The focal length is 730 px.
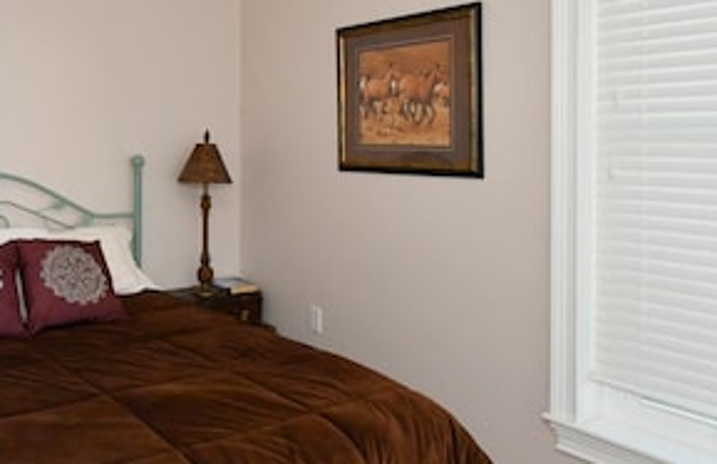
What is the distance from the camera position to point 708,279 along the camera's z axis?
2360 mm

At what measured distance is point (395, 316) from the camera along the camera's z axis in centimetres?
324

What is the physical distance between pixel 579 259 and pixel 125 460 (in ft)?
5.33

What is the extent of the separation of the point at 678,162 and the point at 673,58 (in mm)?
317

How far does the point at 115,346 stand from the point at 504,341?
1.42 metres

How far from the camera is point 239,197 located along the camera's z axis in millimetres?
4122

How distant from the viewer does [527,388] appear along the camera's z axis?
2797mm

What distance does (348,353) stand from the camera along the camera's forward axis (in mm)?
3491

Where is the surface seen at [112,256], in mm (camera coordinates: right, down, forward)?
(-1139, 114, 3252)

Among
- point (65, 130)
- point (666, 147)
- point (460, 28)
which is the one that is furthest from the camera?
point (65, 130)

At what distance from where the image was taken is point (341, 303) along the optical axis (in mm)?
3511

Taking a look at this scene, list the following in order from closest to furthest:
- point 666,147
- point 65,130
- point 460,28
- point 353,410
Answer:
point 353,410 < point 666,147 < point 460,28 < point 65,130

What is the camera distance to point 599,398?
2663mm

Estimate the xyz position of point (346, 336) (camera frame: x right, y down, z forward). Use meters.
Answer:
(-0.08, 0.48, 3.50)

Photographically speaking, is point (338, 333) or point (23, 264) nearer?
point (23, 264)

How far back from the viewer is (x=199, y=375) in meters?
2.19

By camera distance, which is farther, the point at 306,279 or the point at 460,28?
the point at 306,279

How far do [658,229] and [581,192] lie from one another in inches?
9.9

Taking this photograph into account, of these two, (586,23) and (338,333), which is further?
(338,333)

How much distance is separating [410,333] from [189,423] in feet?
4.88

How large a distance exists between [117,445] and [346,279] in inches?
74.1

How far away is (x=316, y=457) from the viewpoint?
1.79m

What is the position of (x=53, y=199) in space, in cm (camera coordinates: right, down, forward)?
(-151, -16, 343)
